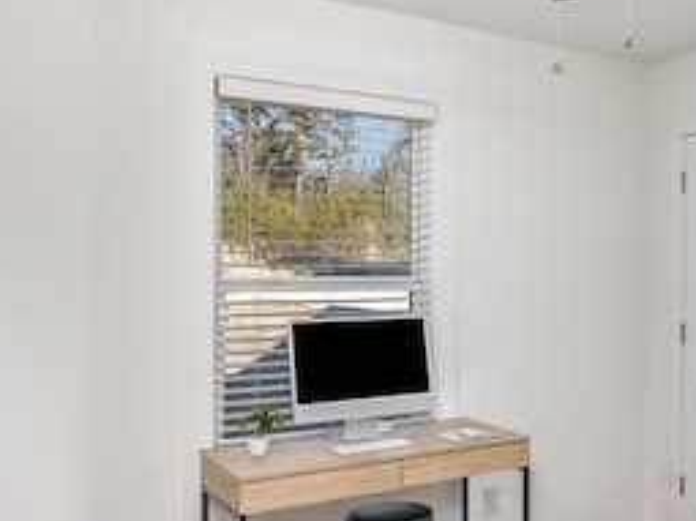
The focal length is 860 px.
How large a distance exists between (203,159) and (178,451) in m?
1.07

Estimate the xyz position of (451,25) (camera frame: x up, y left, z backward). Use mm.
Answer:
(1049, -476, -3843)

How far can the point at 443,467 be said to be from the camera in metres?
3.22

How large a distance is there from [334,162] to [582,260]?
4.43 feet

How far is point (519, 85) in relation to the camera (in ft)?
13.1

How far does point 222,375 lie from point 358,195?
920mm

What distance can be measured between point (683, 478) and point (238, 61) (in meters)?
2.86

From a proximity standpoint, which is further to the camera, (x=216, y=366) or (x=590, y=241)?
(x=590, y=241)

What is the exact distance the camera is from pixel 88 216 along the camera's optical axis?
3254 millimetres

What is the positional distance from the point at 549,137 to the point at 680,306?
109cm

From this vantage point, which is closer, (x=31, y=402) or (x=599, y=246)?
(x=31, y=402)

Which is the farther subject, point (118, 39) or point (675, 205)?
point (675, 205)

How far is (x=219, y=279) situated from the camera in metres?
3.49

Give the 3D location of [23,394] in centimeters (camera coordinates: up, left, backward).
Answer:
(-44, 102, -316)

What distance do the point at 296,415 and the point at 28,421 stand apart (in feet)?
2.80

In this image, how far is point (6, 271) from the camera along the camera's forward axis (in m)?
3.15

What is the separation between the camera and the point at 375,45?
371 cm

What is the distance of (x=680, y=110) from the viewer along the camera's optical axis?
4.12 meters

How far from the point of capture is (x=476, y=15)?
368 centimetres

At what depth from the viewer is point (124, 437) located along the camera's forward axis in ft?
10.8

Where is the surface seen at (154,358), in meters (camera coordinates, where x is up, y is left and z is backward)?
(-0.35, 0.66, -3.34)
